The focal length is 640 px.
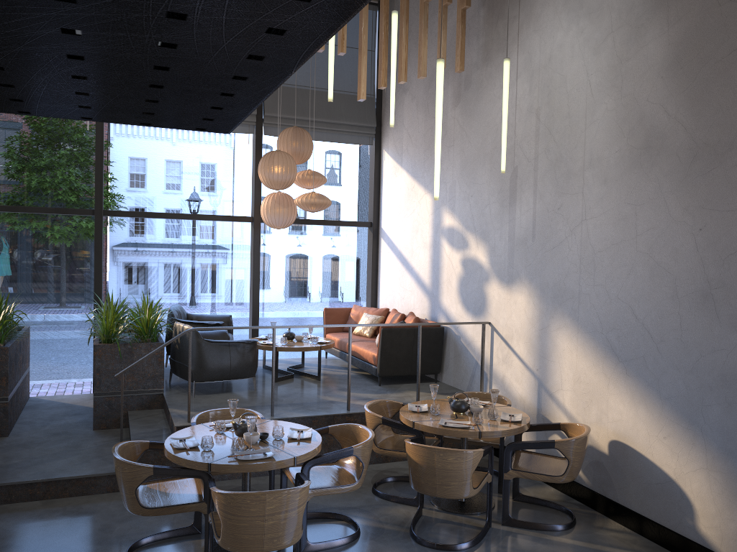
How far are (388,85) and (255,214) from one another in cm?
276

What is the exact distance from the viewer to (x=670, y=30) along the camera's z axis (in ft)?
15.4

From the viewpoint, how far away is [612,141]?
5209 millimetres

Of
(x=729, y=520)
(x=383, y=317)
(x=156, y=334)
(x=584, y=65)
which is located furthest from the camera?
(x=383, y=317)

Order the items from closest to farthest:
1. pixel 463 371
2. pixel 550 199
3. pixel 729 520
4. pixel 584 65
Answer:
pixel 729 520 < pixel 584 65 < pixel 550 199 < pixel 463 371

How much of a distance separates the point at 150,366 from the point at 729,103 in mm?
5792

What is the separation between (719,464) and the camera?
4271mm

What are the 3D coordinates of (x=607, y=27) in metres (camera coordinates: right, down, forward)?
(1.98, -2.05, 5.27)

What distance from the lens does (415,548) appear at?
456 cm

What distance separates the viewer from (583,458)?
16.2 ft

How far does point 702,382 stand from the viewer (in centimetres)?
440

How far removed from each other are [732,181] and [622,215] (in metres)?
0.98

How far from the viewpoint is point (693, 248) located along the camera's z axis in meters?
4.48

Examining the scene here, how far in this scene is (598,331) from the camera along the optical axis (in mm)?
5340

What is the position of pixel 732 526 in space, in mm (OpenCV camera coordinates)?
(2380, 1641, 4175)

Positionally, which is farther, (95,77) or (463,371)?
(463,371)

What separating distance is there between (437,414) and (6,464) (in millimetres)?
3757

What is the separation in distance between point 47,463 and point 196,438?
2002 millimetres

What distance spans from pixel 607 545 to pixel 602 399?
3.76ft

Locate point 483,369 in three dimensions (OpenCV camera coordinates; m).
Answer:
(1.23, 1.01, 6.85)

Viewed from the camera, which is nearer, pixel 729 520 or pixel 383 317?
pixel 729 520

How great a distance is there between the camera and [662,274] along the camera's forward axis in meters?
4.73

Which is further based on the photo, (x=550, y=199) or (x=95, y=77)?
(x=550, y=199)
